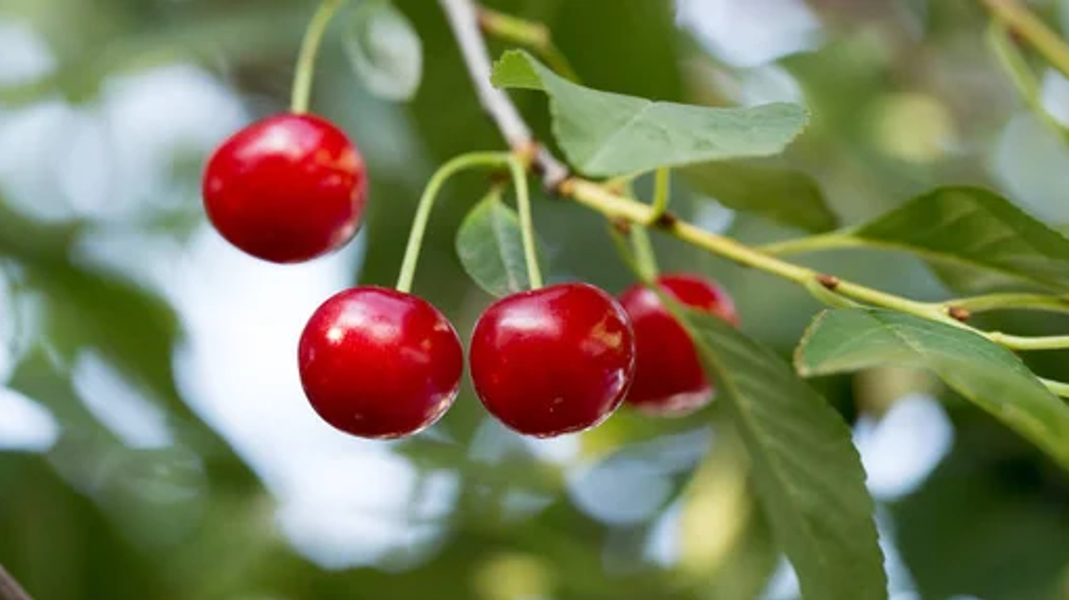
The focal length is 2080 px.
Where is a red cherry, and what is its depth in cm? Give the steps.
Position in the image: (379, 362)
Edges: (298, 345), (459, 379)
Size in the image = √((459 − 298)² + (379 − 345)²) = 165 px
Physical size ≈ 2.0 cm
Distance from the camera = focal length × physical size ÷ size in the image = 2080 × 2.0 ÷ 165 = 25.2 cm
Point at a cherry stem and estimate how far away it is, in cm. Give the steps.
Position in the image: (431, 199)
Edges: (398, 289), (494, 153)
Size in the image = √((494 − 398)² + (289 − 153)²) = 166 px
Physical size ≈ 2.1 cm
Distance from the camera = focal length × physical size ÷ size in the image = 2080 × 2.1 ÷ 166 = 26.3 cm
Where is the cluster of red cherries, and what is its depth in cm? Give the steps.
Position in the image: (417, 339)
Edges: (203, 197), (693, 410)
Size in the image = √((693 − 203)² + (410 − 197)²) = 534 px
Physical size ≈ 6.4 cm
Distance from the camera = focal length × physical size ÷ size in the image = 2080 × 6.4 ÷ 534 = 24.9 cm
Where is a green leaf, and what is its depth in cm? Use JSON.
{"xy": [802, 483], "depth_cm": 25.1}
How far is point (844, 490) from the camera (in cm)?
24.8
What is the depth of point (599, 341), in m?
0.246
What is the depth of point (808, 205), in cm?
29.5
